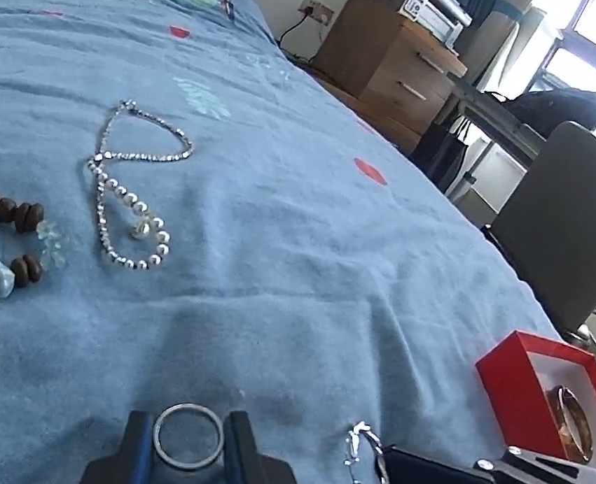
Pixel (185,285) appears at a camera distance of 6.2 inches.
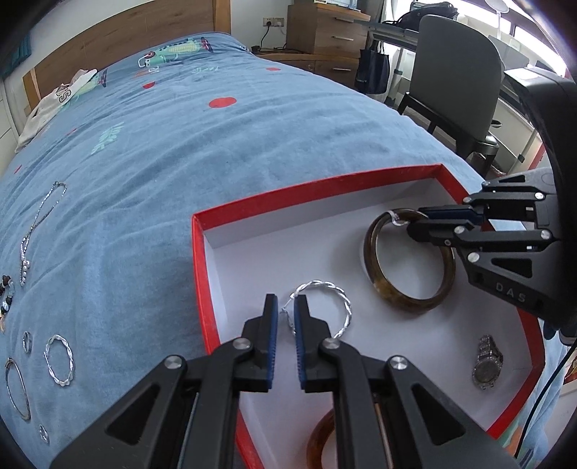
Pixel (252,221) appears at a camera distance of 5.4 inches.
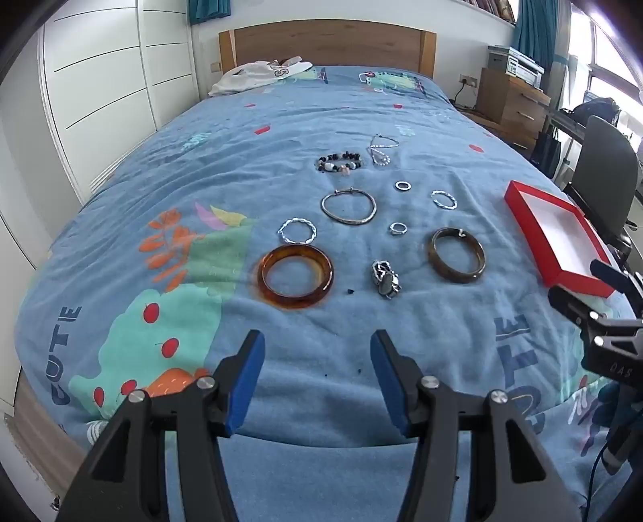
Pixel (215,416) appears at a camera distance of 2.5 inches.
